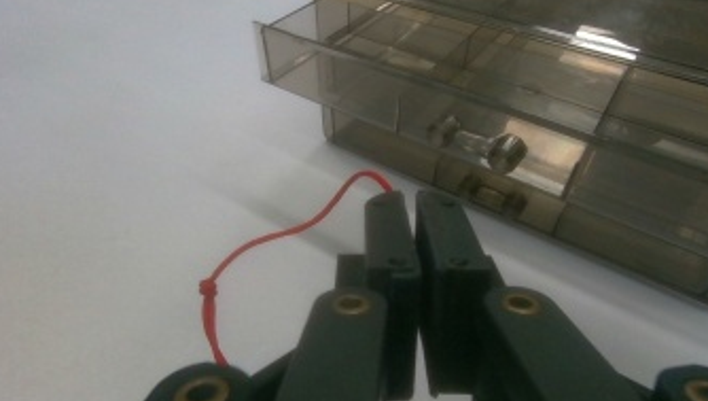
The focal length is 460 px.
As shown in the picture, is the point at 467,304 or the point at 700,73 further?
the point at 700,73

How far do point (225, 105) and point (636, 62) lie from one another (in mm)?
265

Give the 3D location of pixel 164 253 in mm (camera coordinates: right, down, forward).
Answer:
(-102, 28, 250)

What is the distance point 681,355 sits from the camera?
203mm

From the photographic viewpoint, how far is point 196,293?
23.2cm

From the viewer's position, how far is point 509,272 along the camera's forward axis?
0.235 m

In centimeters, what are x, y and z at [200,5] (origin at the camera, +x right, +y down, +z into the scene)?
(-15.2, -19.3, 45.7)

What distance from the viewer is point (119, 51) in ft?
1.302

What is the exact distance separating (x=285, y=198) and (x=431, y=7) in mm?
134

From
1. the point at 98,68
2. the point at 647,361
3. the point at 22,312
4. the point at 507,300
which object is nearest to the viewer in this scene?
the point at 507,300

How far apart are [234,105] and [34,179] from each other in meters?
0.135

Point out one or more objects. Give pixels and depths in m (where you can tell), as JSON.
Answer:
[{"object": "round knob", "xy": [480, 143], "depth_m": 0.168}, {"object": "thin red string", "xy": [278, 234]}]

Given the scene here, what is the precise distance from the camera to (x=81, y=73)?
37.5cm

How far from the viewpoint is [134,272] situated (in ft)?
0.793

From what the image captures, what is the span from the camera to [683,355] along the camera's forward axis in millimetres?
203

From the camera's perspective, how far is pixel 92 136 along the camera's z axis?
31.9cm

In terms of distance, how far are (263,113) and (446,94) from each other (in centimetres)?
19.5

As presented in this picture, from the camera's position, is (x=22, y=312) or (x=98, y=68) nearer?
(x=22, y=312)
